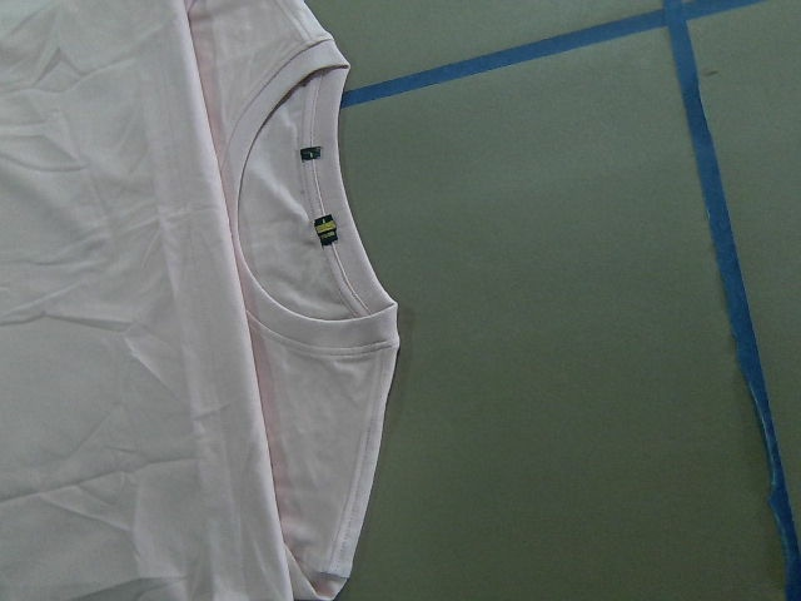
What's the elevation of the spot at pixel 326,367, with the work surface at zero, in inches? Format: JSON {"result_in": 0.0}
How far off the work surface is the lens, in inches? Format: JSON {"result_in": 12.7}
